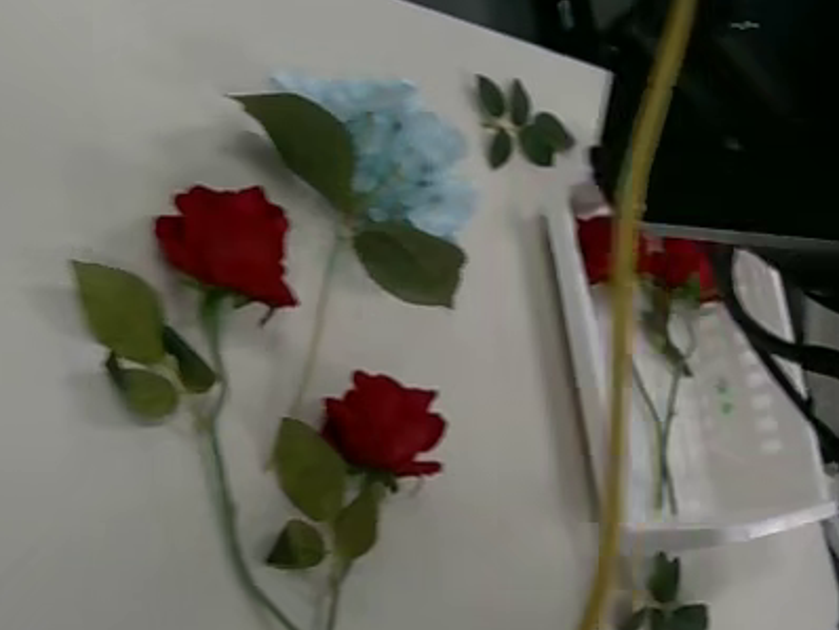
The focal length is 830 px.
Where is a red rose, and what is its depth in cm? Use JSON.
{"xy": [243, 245], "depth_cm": 49.9}
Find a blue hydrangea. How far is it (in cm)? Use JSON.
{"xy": [405, 161], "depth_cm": 60.5}
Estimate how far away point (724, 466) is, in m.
0.922
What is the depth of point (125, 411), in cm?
48.4
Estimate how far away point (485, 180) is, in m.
0.770
